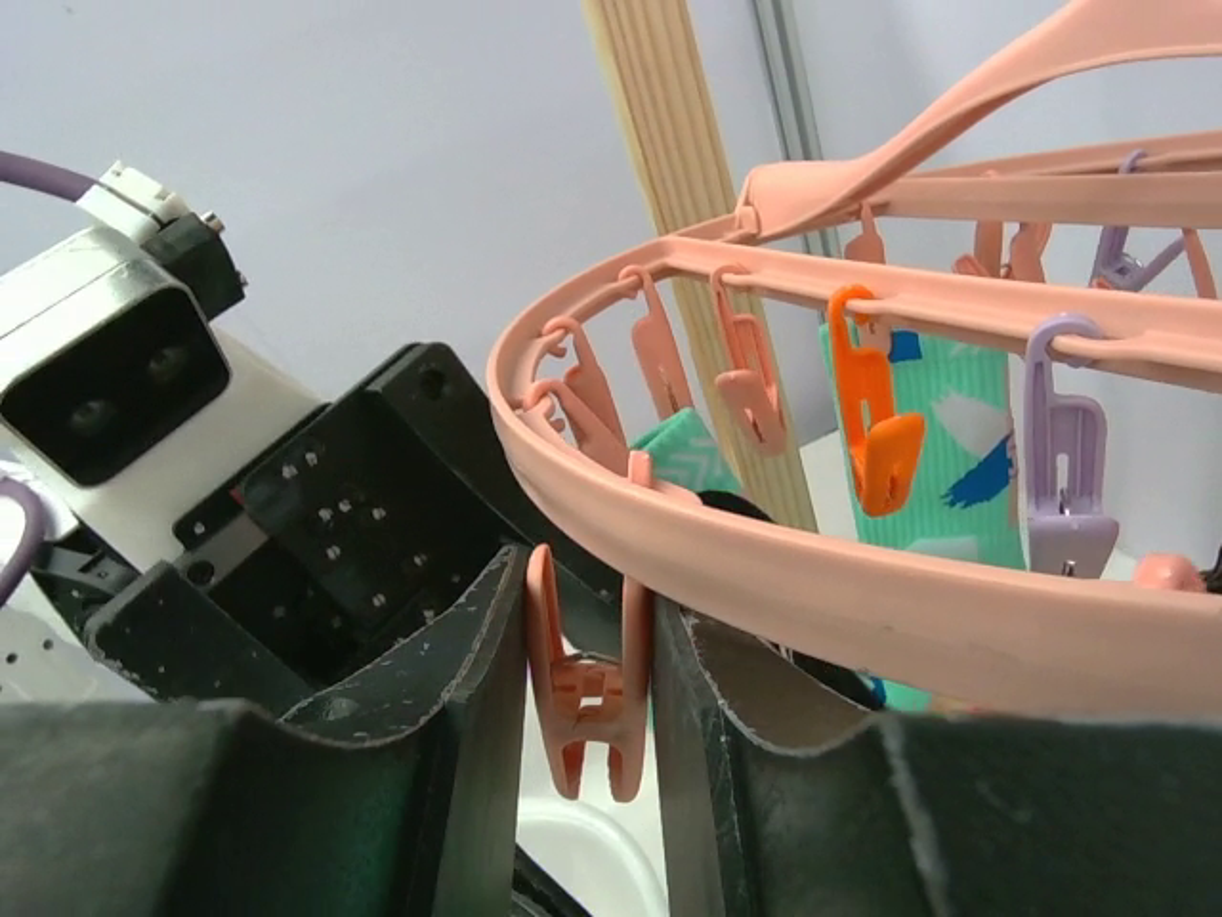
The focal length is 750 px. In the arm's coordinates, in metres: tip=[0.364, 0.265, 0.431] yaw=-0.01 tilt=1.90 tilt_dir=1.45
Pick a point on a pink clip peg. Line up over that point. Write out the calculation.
Pink clip peg: at (592, 698)
Spot straight below the gripper: (592, 566)
Offset right in the picture ≈ -0.005 m
Offset up in the picture ≈ -0.018 m
Picture right, in the arm's axes = (cos(yaw), sin(yaw)) = (cos(-0.01), sin(-0.01)) = (1.000, -0.010)
Picture up, in the arm's axes = (-sin(yaw), cos(yaw)) = (0.010, 1.000)
Move = offset right × picture right + offset up × picture up = -0.005 × (1.000, -0.010) + (-0.018) × (0.010, 1.000) = (-0.005, -0.018) m
New position = tip + move = (0.364, 0.265) + (-0.005, -0.018) = (0.359, 0.247) m
Length of the move = √((-0.005)² + (-0.018)²) = 0.019 m
Lined up before moving (within 0.02 m)? 0.019 < 0.02, so yes
